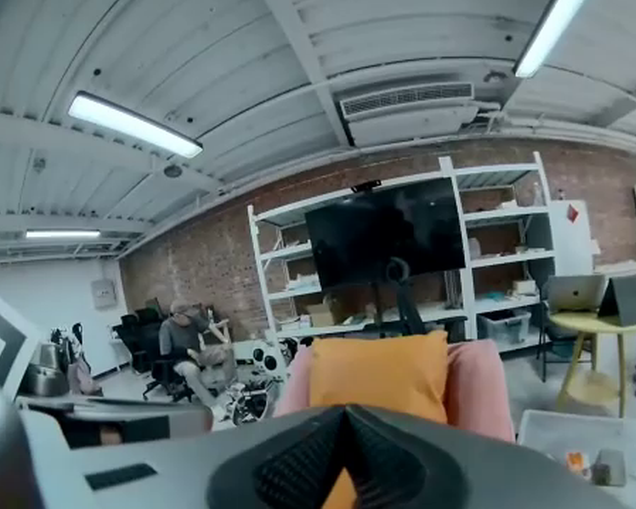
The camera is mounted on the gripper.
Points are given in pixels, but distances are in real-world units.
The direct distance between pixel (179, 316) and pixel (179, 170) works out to 1.44 m.
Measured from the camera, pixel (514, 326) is 1.33 m away.
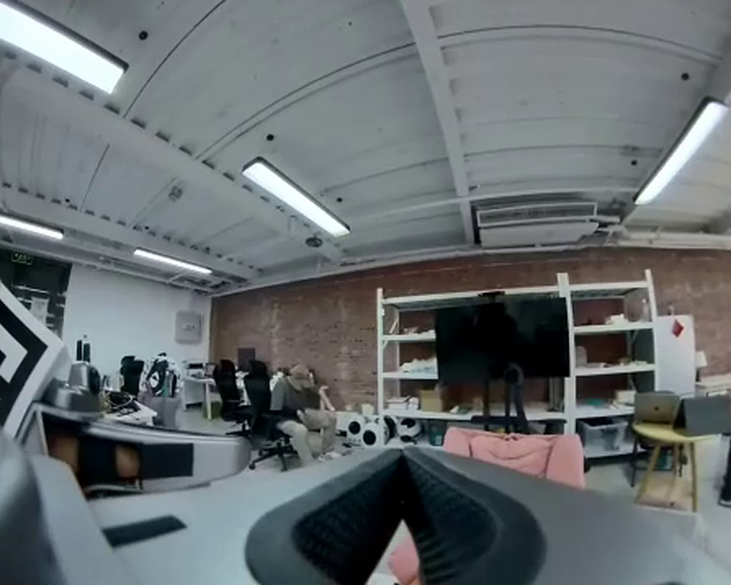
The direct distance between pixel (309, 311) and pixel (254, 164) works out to 2.62 m.
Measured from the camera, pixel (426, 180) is 2.19 m away.
